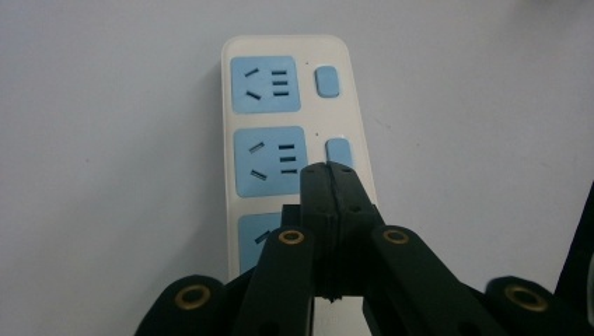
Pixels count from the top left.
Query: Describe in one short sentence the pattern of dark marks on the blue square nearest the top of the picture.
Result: It has two slanted marks on the left and three short horizontal marks stacked on the right.
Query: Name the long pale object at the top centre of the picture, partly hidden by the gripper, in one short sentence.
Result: It is a power strip.
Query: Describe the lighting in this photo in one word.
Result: Dim
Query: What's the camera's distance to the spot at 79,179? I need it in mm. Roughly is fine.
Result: Approx. 165 millimetres.
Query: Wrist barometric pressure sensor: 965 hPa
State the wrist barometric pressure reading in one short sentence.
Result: The wrist barometric pressure reading is 965 hPa.
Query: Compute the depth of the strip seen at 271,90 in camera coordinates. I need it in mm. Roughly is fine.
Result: Approx. 159 millimetres.
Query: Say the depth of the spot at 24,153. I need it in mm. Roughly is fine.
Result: Approx. 166 millimetres.
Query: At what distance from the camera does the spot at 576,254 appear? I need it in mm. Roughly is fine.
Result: Approx. 177 millimetres.
